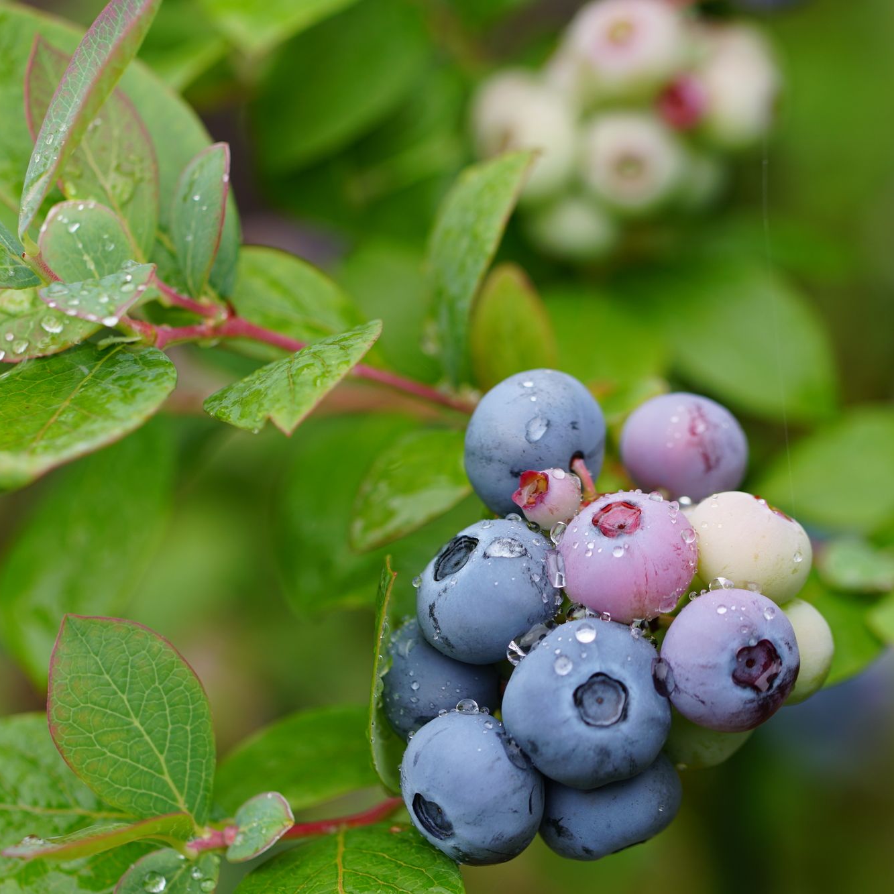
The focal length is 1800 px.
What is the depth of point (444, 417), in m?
0.185
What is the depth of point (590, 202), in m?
0.226
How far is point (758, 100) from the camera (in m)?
0.224
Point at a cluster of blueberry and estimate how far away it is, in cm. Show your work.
Pixel: (600, 631)
Opposite edges: (471, 860), (713, 402)
Size in the image = √((713 - 471)² + (860 - 402)²) = 518 px
Actual size ≈ 4.2 cm
Distance from the camera = focal length × actual size / size in the image = 1800 × 4.2 / 518 = 14.6 cm
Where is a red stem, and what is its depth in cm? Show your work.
Pixel: (304, 827)
Opposite edges: (186, 848), (398, 808)
Size in the image = √((398 - 186)² + (848 - 808)²) = 216 px
Actual size ≈ 1.9 cm
Distance from the camera = focal length × actual size / size in the image = 1800 × 1.9 / 216 = 15.8 cm
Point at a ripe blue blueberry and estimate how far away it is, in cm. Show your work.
Pixel: (588, 703)
Opposite edges: (587, 619), (588, 787)
Size in the image = √((588 - 587)² + (787 - 619)²) = 168 px
Actual size ≈ 1.3 cm
Distance from the camera = focal length × actual size / size in the image = 1800 × 1.3 / 168 = 13.9 cm
